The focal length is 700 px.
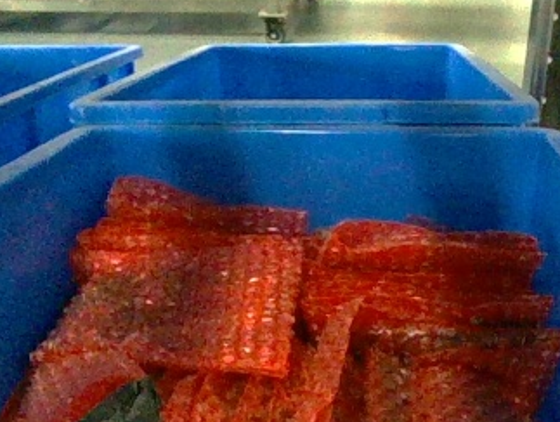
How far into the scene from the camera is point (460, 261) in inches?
16.42

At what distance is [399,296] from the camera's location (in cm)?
40.2

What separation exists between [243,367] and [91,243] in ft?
0.548

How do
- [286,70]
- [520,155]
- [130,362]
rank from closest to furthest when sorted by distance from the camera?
[130,362] < [520,155] < [286,70]

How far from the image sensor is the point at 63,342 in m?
0.389

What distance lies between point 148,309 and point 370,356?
0.422 ft

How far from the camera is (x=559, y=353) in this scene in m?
0.384

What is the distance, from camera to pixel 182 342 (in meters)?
0.371

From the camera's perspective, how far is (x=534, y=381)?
0.398 m

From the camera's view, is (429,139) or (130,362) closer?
(130,362)

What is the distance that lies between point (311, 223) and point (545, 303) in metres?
0.188

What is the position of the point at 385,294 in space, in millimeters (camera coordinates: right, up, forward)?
(62, -49, 403)

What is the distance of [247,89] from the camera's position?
0.964 m

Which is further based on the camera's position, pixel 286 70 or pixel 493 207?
pixel 286 70

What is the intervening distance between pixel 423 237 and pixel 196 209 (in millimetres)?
159

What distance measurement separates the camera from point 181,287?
0.419 m

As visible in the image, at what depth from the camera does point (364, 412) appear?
34.2cm

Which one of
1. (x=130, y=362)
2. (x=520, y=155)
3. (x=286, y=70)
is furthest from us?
(x=286, y=70)

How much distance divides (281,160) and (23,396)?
0.229 m

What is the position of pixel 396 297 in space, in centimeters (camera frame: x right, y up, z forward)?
(6.8, -5.1, 40.1)

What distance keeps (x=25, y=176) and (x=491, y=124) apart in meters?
0.318

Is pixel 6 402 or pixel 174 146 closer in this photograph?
pixel 6 402

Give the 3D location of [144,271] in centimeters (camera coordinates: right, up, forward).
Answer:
(-8.3, -3.8, 44.6)
